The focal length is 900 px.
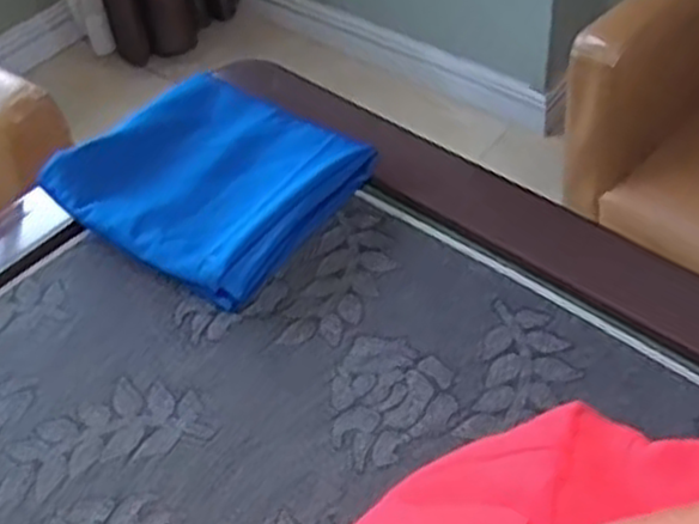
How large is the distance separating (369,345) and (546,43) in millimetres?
1209

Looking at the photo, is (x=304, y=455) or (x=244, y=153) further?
(x=244, y=153)

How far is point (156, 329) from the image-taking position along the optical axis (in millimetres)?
686

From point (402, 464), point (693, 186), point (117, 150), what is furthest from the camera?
point (693, 186)

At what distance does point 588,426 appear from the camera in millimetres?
586

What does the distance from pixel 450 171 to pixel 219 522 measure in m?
0.35

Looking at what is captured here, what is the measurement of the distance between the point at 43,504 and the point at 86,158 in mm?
277

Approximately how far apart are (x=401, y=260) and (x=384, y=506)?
0.23 m

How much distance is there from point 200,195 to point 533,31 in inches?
46.80

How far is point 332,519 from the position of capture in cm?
57.9

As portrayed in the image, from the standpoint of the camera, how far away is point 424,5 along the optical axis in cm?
185.9

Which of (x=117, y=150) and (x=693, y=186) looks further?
(x=693, y=186)

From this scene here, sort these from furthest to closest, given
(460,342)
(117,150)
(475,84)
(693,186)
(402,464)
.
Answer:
(475,84)
(693,186)
(117,150)
(460,342)
(402,464)

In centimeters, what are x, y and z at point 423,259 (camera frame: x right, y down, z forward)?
(5.9, -0.2, 71.9)

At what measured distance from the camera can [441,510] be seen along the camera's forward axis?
0.54 metres

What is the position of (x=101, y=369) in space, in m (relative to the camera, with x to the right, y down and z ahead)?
(-0.183, 0.079, 0.665)

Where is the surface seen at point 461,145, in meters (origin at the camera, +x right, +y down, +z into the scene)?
(0.259, -0.270, 2.085)

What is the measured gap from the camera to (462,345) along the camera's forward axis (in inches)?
25.97

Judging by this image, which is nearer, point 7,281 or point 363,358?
point 363,358

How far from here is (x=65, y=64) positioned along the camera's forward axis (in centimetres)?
199.1

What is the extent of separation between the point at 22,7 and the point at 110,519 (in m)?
1.55

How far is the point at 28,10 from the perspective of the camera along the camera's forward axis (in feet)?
6.17

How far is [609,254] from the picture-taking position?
2.253 feet
